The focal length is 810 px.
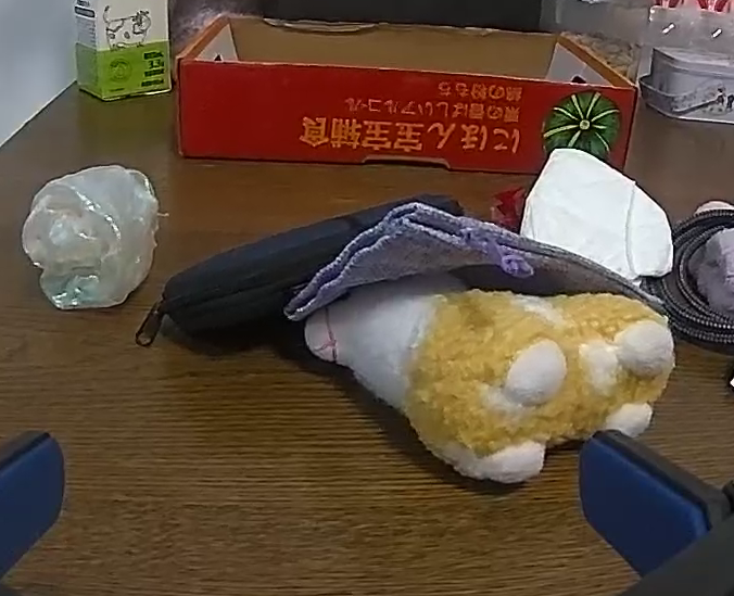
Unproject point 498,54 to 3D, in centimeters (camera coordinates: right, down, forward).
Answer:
(12.9, -23.3, 75.3)

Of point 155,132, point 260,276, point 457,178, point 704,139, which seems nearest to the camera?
point 260,276

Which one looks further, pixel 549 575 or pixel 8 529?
pixel 549 575

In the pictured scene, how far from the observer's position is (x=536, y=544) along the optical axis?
25.1cm

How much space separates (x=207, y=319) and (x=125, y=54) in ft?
1.495

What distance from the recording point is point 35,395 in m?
0.302

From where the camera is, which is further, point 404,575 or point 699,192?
point 699,192

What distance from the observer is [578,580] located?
237mm

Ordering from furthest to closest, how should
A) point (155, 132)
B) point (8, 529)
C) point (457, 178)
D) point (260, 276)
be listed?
point (155, 132) → point (457, 178) → point (260, 276) → point (8, 529)

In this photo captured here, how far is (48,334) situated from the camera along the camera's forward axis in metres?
0.342

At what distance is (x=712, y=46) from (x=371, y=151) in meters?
0.510

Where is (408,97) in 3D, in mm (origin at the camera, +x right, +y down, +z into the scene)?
(29, -137, 545)

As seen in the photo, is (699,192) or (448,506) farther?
(699,192)

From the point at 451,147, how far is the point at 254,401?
1.012ft

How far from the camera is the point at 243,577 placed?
232 mm

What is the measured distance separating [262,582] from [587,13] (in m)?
0.691

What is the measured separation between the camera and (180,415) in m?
0.301

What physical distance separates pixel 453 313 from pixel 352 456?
6.4 cm

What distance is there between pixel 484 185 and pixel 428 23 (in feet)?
0.890

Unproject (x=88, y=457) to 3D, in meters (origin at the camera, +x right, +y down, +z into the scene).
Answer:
(-0.098, 0.058, 0.274)

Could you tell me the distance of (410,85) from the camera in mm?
540

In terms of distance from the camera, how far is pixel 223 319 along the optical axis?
33.8 cm

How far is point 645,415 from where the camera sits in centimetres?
28.3
